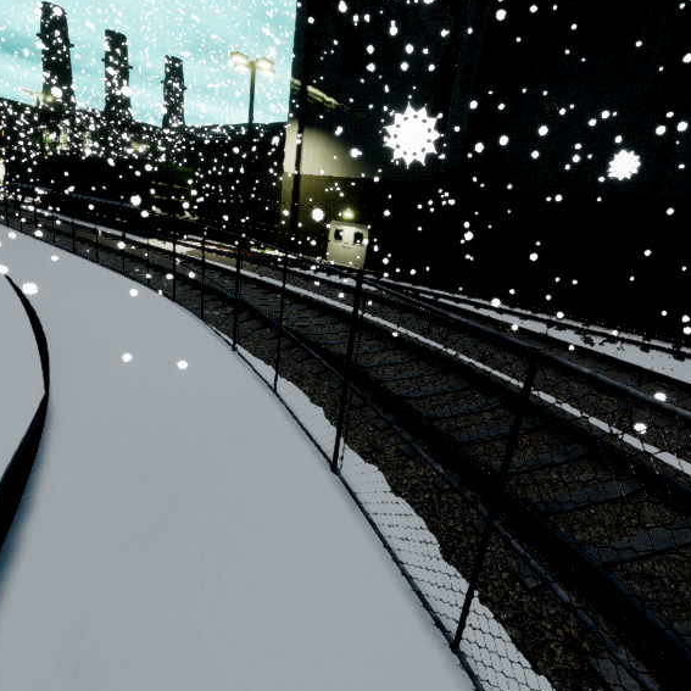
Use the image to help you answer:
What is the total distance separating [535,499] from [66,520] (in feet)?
14.4

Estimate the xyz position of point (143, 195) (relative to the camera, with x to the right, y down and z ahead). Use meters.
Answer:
(-11.08, -8.25, 21.81)

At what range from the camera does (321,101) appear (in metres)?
23.0

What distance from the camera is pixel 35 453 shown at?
13.5 ft

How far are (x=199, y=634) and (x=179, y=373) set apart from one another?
419 cm

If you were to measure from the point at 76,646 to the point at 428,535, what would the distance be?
2.63 meters

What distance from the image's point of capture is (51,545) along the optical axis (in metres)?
3.35

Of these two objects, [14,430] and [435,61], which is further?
[435,61]

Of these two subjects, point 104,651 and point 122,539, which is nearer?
point 104,651

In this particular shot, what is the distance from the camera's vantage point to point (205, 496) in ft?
12.4

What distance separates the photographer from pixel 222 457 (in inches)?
172

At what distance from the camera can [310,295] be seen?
13.5 meters

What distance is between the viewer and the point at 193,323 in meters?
8.71

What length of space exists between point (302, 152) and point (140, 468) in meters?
24.3

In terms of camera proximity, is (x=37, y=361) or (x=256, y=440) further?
(x=37, y=361)

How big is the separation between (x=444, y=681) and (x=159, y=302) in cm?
979

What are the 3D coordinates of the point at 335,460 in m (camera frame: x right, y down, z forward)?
(-0.10, 1.21, 4.18)

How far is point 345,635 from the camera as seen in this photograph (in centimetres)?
259

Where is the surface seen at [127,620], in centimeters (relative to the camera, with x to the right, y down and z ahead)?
(-147, 186, 274)

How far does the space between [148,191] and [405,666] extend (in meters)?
24.1

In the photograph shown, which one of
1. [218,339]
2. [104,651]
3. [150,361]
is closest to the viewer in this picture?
[104,651]

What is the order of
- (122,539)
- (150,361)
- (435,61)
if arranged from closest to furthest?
(122,539) → (150,361) → (435,61)

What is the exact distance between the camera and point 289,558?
10.2ft
